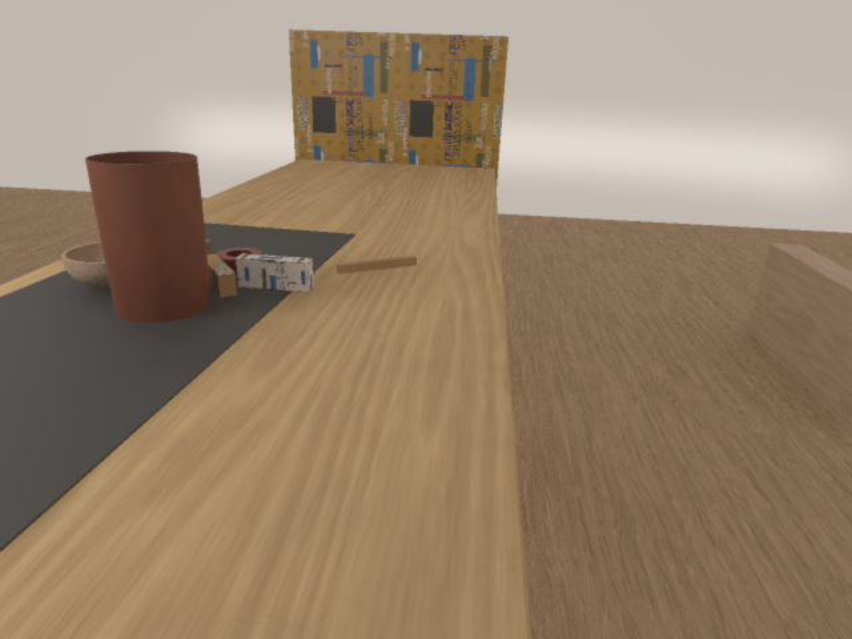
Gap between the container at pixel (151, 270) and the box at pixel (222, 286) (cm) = 1.0
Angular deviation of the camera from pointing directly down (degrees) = 68
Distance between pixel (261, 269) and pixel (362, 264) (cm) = 13.9
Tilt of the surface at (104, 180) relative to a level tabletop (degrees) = 90
